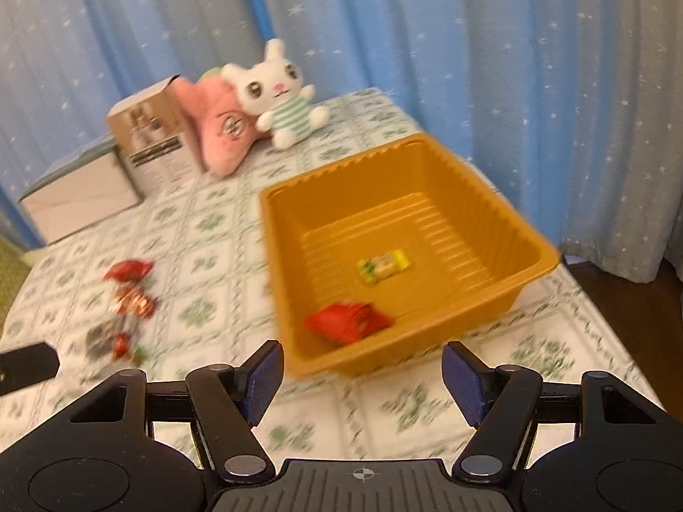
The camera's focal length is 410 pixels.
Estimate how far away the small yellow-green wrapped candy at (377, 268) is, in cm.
41.0
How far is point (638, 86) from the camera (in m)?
0.807
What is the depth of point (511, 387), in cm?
8.3
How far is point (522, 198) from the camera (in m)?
1.045
